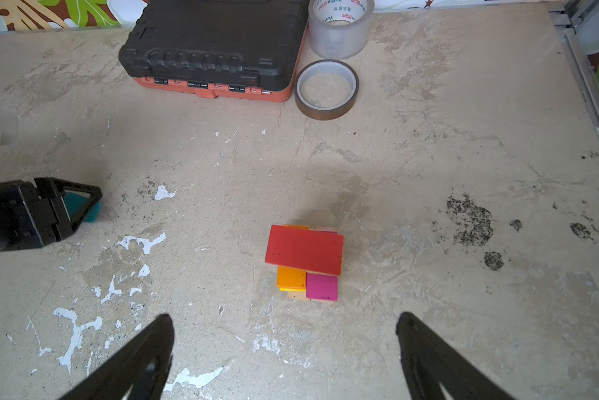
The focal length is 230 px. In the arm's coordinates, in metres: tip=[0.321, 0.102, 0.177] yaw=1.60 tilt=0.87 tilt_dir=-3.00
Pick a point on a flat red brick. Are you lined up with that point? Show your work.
Flat red brick: at (305, 249)
Where the gripper would land if it went straight down: (302, 308)
Error right in the image ≈ 0.009 m
Error up in the image ≈ 0.044 m
Image right, in the arm's axes = (cos(yaw), sin(yaw)) = (cos(1.60), sin(1.60)) = (-0.029, 1.000)
Image up, in the arm's axes = (-sin(yaw), cos(yaw)) = (-1.000, -0.029)
Move = error right × image right + error up × image up = 0.009 × (-0.029, 1.000) + 0.044 × (-1.000, -0.029) = (-0.044, 0.008) m
Target = tip + move = (0.321, 0.102) + (-0.044, 0.008) = (0.277, 0.110) m
Length of the move = √((-0.044)² + 0.008²) = 0.045 m
Lined up (within 0.02 m)? 0.045 ≥ 0.02, so no
